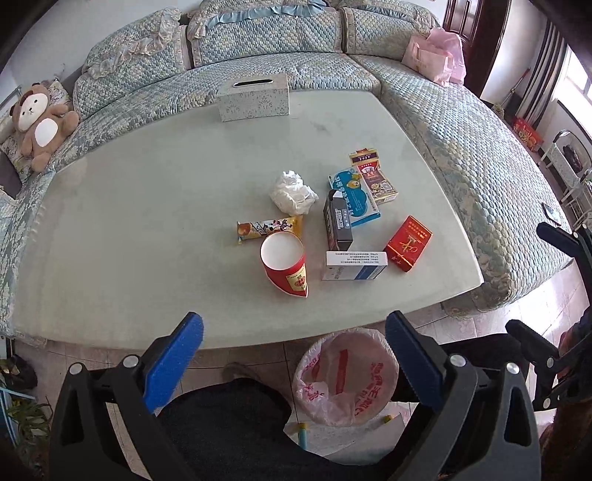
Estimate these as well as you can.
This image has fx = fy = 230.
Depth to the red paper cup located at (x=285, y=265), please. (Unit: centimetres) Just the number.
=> 26.0
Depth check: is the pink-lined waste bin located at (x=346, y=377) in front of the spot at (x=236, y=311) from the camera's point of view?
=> No.
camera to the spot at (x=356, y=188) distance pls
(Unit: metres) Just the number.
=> 0.376
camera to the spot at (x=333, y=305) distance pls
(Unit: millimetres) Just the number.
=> 326
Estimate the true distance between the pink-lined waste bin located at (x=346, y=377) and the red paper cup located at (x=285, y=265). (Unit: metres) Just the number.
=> 0.596
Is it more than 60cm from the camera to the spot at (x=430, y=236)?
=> No.
